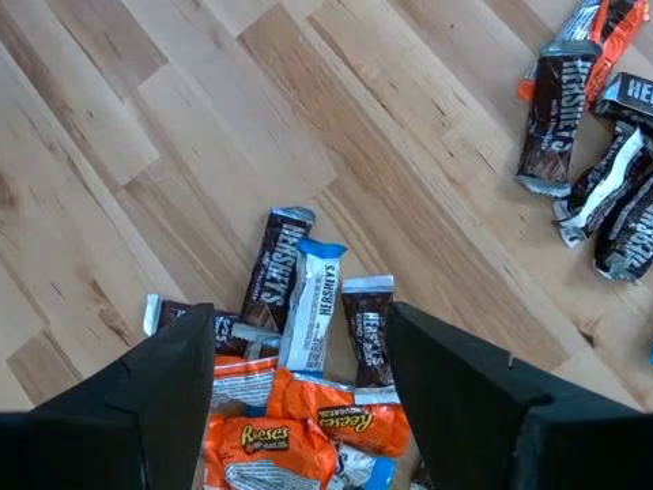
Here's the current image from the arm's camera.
### how far ahead of the gripper tips is the silver-white-blue bar at <310, 306> along its axis
Don't use digits.
Five inches

### Tell me whether the silver-white-blue bar at <310, 306> sits left of the fingers.
Nope

